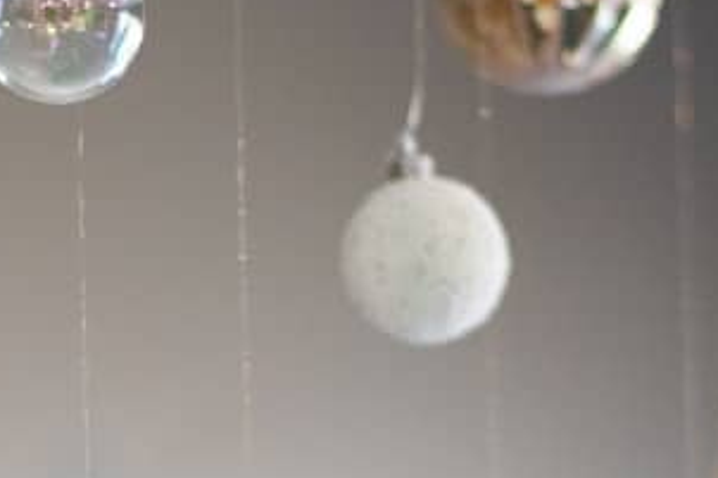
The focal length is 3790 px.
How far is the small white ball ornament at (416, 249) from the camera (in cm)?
245.3
